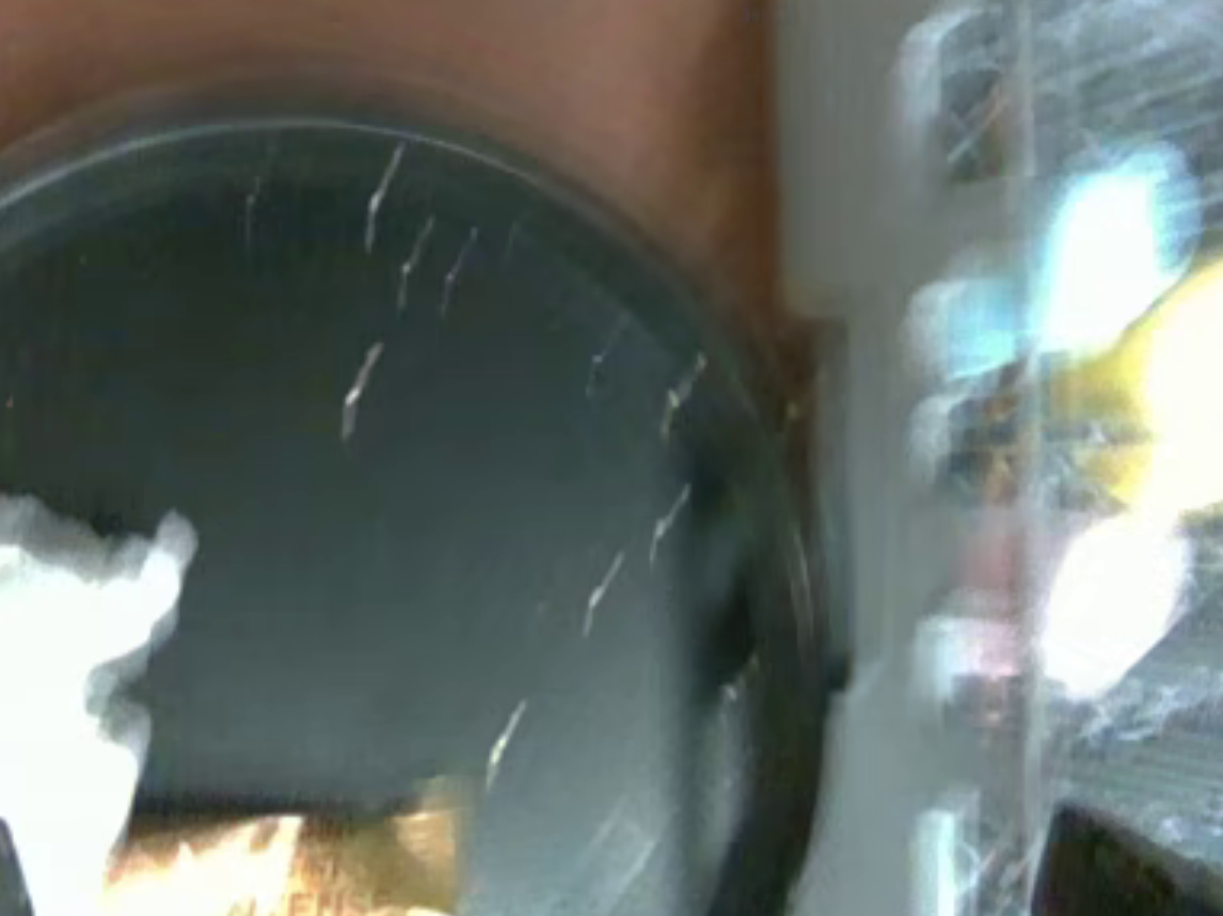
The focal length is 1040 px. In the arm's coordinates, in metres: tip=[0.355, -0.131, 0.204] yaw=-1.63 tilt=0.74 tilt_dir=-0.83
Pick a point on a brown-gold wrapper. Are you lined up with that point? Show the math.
Brown-gold wrapper: at (286, 895)
Spot straight below the gripper: (109, 661)
Gap right in the image ≈ 0.047 m
Gap up in the image ≈ -0.064 m
Image right, in the arm's axes = (cos(yaw), sin(yaw)) = (cos(-1.63), sin(-1.63)) = (-0.059, -0.998)
Image up, in the arm's axes = (-sin(yaw), cos(yaw)) = (0.998, -0.059)
Move = gap right × image right + gap up × image up = 0.047 × (-0.059, -0.998) + (-0.064) × (0.998, -0.059) = (-0.067, -0.043) m
New position = tip + move = (0.355, -0.131) + (-0.067, -0.043) = (0.288, -0.174) m
Distance to move = √((-0.067)² + (-0.043)²) = 0.080 m
Lined up (within 0.02 m)? 0.080 ≥ 0.02, so no
